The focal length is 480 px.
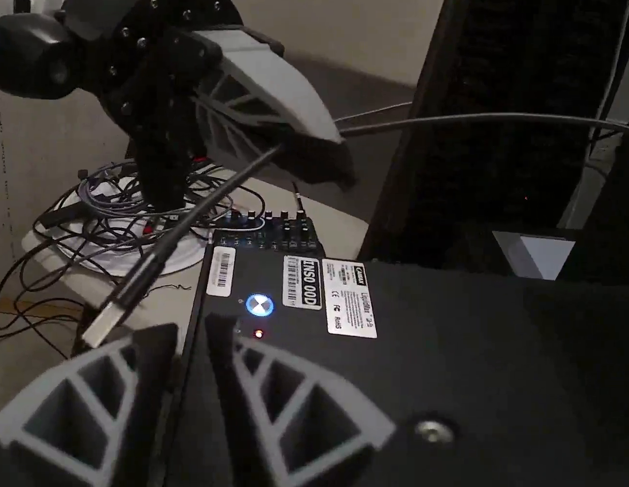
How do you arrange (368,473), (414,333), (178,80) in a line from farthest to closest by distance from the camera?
(414,333)
(178,80)
(368,473)

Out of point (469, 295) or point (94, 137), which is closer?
point (469, 295)

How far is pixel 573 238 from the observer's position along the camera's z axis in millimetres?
1084

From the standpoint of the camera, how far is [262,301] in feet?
1.029

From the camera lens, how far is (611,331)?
1.141 feet

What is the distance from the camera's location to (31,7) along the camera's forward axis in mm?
223

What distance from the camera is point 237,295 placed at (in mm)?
313

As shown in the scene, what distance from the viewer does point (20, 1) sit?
0.224 meters

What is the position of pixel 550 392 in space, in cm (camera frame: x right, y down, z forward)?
(14.1, 8.8, 29.8)

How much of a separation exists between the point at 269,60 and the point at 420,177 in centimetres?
98.5

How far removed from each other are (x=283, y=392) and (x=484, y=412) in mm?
216

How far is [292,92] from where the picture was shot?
6.57 inches

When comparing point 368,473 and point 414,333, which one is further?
point 414,333

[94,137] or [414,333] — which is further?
[94,137]

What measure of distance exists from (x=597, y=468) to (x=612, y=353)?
3.81 inches

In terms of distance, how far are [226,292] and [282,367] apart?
21.9cm

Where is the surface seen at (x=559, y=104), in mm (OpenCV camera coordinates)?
(514, -282, 1018)

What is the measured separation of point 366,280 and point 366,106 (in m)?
0.830

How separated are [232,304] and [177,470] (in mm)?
115

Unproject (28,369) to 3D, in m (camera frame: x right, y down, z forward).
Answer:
(-0.614, 0.292, 0.934)

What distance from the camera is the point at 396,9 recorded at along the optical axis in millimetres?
689

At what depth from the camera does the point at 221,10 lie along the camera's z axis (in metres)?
0.202

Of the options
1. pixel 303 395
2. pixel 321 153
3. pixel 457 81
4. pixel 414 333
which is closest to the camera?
pixel 303 395
